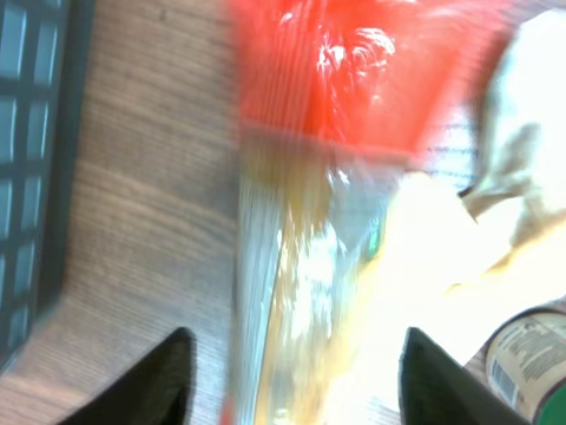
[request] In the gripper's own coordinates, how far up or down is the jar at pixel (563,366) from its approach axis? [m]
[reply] From the hand camera's perspective, the jar at pixel (563,366) is offset from the gripper centerline by 0.072 m down.
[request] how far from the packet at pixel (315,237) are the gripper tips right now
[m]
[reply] Measured at the fingertips, my distance to the packet at pixel (315,237) is 0.129 m.
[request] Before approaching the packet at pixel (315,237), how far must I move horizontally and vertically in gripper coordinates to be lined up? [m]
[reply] The alignment correction needed for the packet at pixel (315,237) in the tool frame is 0.014 m right and 0.038 m down.
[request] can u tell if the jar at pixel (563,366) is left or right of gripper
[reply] With respect to the fingers, the jar at pixel (563,366) is located on the right.
